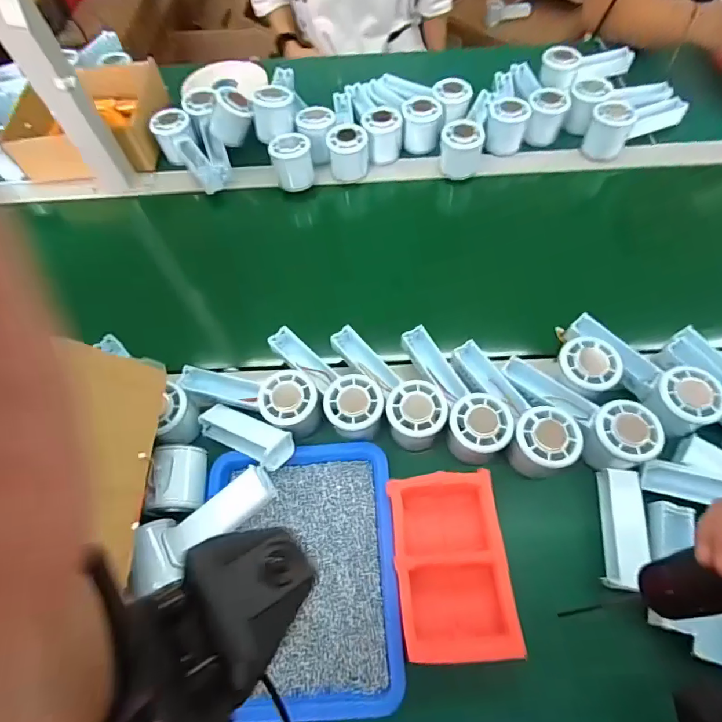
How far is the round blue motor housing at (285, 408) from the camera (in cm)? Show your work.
Edge pixels: (295, 370), (295, 438)
Physical size ≈ 6.9 cm
Apparent size = 438 − 370 = 68 px
Focal length ≈ 440 px
Depth = focal length × physical size / apparent size = 440 × 6.9 / 68 = 44.6 cm
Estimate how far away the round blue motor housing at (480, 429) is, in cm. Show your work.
Edge pixels: (480, 393), (480, 465)
Physical size ≈ 7.1 cm
Apparent size = 465 − 393 = 72 px
Depth = focal length × physical size / apparent size = 440 × 7.1 / 72 = 43.4 cm
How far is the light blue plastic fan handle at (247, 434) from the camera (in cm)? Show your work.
Edge pixels: (202, 413), (291, 458)
Physical size ≈ 9.8 cm
Apparent size = √((291 − 202)² + (458 − 413)²) = 100 px
Depth = focal length × physical size / apparent size = 440 × 9.8 / 100 = 43.1 cm
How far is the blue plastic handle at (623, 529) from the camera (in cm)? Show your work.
Edge pixels: (620, 469), (627, 591)
Physical size ≈ 10.9 cm
Apparent size = √((627 − 620)² + (591 − 469)²) = 122 px
Depth = focal length × physical size / apparent size = 440 × 10.9 / 122 = 39.3 cm
